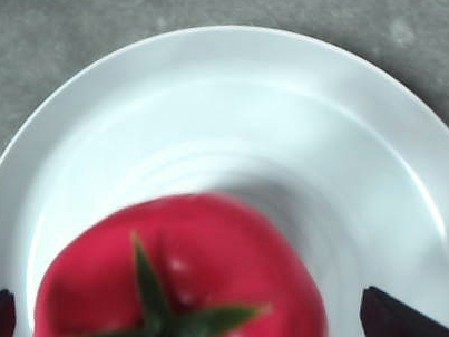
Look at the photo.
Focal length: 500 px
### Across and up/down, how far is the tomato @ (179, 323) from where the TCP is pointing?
Left by 3 millimeters, then down by 6 millimeters.

